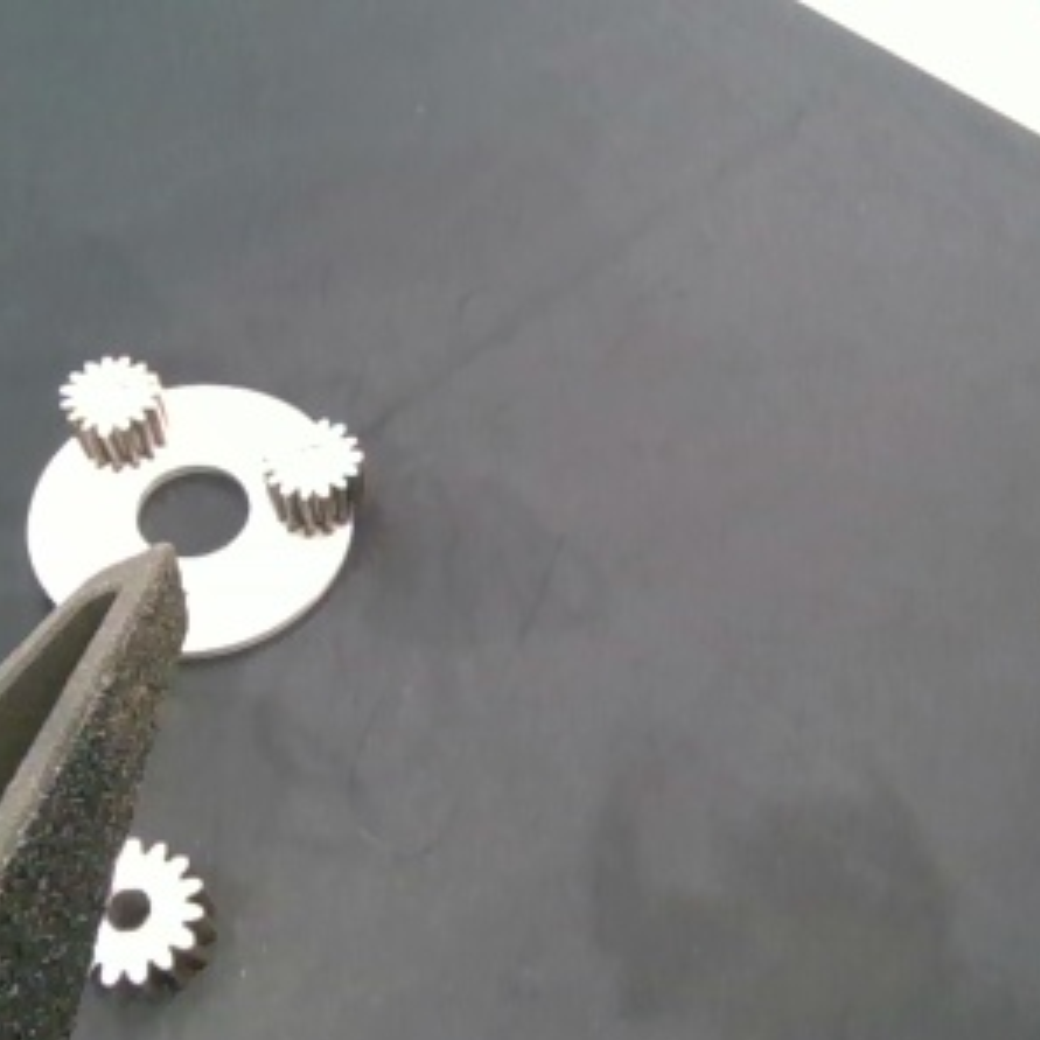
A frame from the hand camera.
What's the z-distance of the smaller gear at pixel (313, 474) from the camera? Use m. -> The camera sees the smaller gear at pixel (313, 474) at a depth of 0.475 metres.
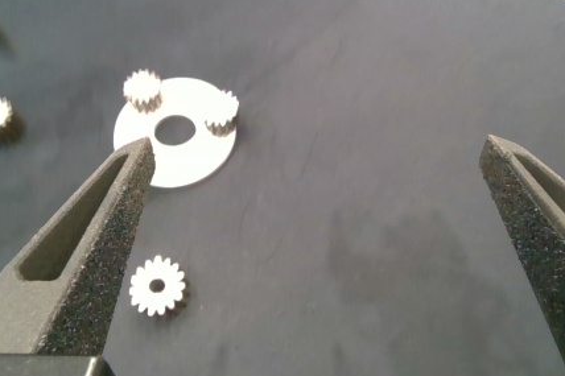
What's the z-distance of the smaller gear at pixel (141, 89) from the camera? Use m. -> The camera sees the smaller gear at pixel (141, 89) at a depth of 0.487 metres.
